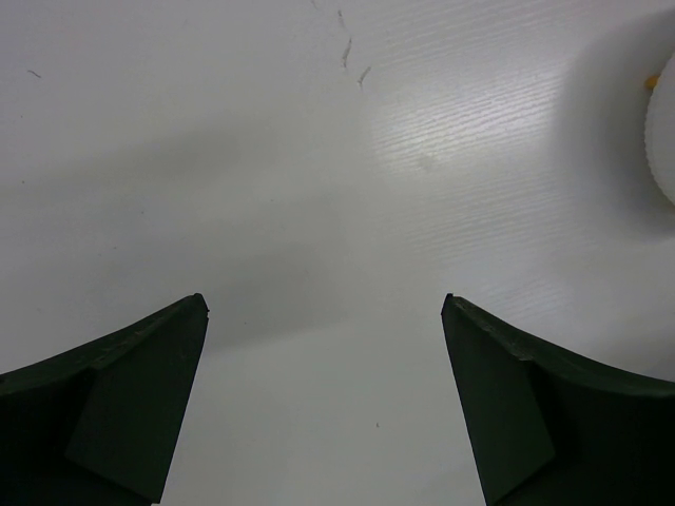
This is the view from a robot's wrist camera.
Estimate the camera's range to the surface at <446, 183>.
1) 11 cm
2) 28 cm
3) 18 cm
2
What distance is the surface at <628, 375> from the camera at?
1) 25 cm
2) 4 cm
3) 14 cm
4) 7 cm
4
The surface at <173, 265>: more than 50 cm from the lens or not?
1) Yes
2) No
2
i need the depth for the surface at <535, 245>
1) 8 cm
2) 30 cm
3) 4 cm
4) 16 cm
2
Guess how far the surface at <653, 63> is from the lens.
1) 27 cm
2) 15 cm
1
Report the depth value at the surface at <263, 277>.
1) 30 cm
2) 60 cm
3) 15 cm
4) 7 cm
1
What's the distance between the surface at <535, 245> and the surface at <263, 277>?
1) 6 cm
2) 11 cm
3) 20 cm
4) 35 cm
3
